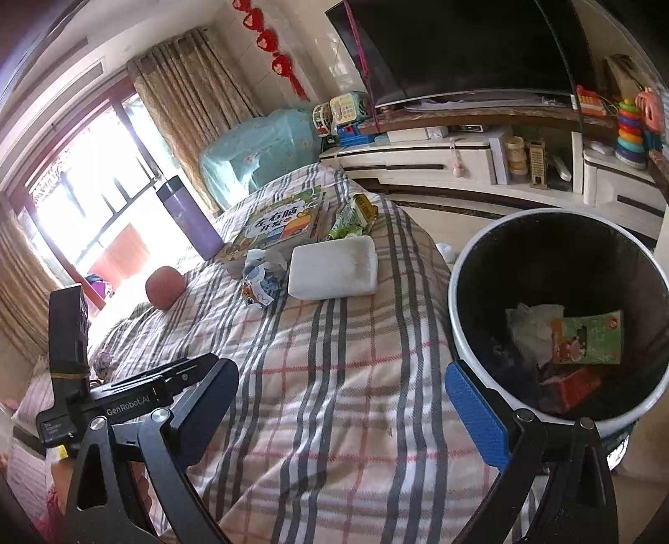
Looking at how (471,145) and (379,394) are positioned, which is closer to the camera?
(379,394)

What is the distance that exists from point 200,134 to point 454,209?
2242 millimetres

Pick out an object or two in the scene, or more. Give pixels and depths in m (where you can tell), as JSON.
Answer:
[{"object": "trash bin", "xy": [468, 293], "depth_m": 0.177}, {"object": "crumpled white tissue", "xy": [533, 327], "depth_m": 0.205}, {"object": "green packet", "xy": [588, 337]}]

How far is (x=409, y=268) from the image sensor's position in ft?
0.750

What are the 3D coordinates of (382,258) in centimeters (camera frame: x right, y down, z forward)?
(4.2, -2.8, 25.1)

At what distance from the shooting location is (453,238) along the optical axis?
3.224 ft

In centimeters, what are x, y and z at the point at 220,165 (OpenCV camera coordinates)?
(-91.5, -93.7, 167.1)

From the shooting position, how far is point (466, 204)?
1.065 m

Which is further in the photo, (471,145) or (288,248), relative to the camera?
(471,145)

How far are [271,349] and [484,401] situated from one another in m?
0.196

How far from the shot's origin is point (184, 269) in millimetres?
541

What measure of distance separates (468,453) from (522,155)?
3.628 ft

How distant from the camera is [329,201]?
1.371 ft

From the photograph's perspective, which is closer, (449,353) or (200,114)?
(449,353)

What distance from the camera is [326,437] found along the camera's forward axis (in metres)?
0.152

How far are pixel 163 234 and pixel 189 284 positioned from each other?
11.361 feet

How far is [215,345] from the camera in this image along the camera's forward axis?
0.934ft

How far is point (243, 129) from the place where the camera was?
5.914ft
